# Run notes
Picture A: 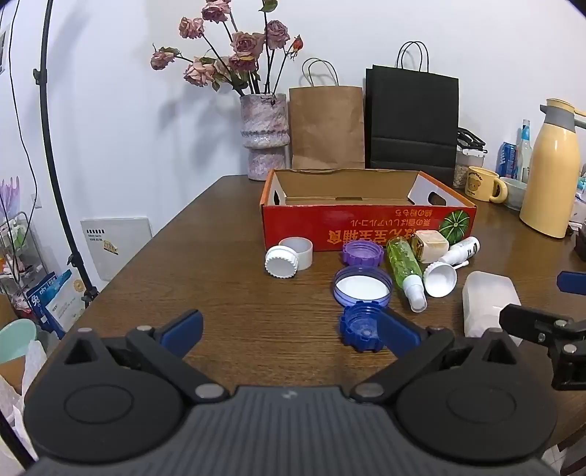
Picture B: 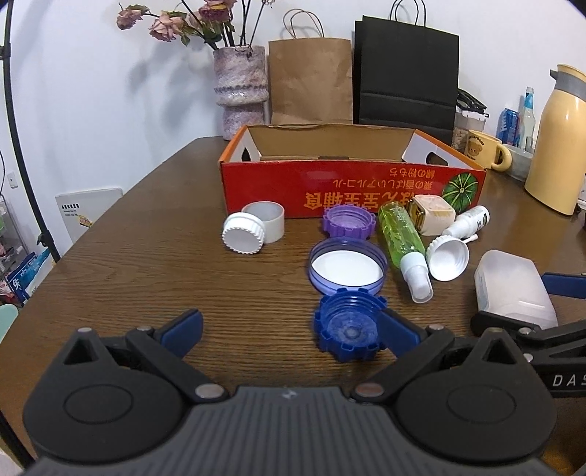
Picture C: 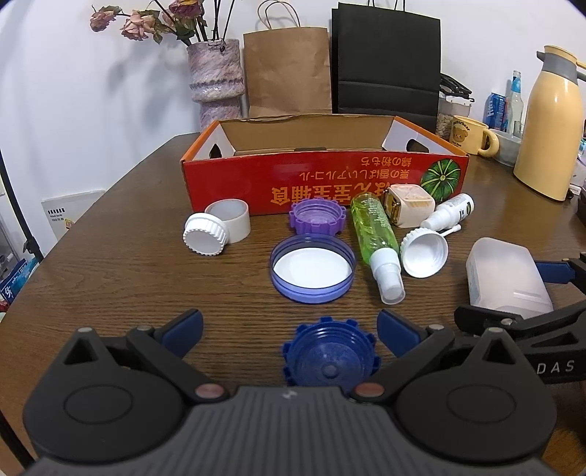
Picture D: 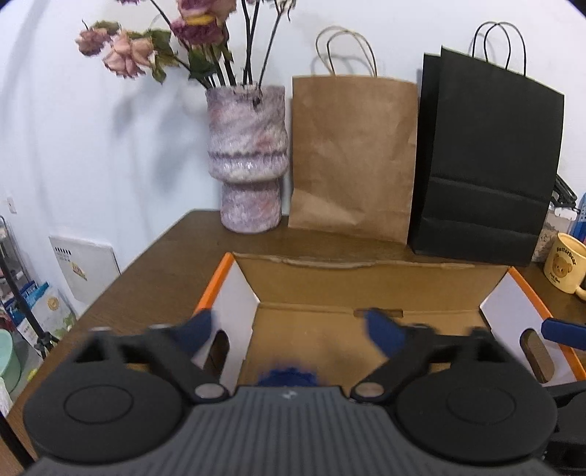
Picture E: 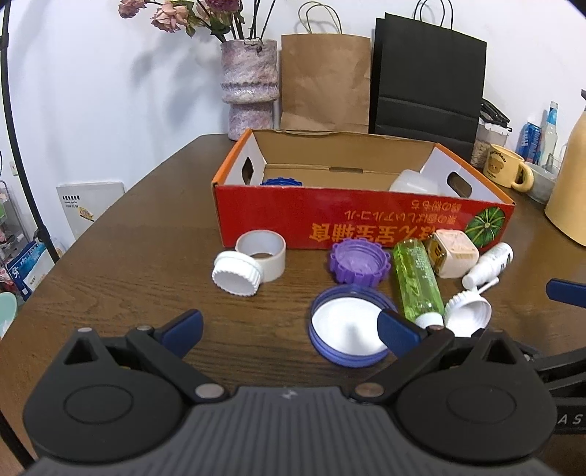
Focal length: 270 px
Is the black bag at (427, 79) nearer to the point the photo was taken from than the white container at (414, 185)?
No.
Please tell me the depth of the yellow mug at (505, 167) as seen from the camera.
46.2 cm.
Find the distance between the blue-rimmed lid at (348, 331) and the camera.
19.5 cm.
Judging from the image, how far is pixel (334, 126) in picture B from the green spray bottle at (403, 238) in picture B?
31.6 cm.
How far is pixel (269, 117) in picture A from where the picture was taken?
65.7 cm.
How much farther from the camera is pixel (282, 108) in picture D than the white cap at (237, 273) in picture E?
18.7 cm.
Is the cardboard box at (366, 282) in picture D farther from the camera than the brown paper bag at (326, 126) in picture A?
No.
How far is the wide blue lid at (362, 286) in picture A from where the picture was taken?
31.2 cm.
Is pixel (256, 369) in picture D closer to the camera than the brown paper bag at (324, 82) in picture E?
Yes.
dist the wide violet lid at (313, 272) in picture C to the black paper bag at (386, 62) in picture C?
56.1 cm.
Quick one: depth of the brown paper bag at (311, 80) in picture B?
59.1 cm.
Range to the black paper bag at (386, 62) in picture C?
50.2 cm.
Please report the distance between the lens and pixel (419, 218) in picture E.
25.0 cm.
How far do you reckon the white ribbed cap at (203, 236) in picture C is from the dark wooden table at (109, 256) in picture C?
12.6 cm.
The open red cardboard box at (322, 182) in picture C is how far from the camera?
28.1 cm.
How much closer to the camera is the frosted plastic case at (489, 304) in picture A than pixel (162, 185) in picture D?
37.7 cm.
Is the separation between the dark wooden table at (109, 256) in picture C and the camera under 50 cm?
Yes.
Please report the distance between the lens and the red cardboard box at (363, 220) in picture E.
25.2 cm.
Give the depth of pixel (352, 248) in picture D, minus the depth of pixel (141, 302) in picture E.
21.7 cm.
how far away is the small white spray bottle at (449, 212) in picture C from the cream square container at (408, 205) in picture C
4.9 cm.
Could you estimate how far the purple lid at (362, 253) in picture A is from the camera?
34.8 cm.
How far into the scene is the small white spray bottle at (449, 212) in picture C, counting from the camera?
25.6 cm.
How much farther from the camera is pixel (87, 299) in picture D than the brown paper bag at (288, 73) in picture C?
33.2 cm.
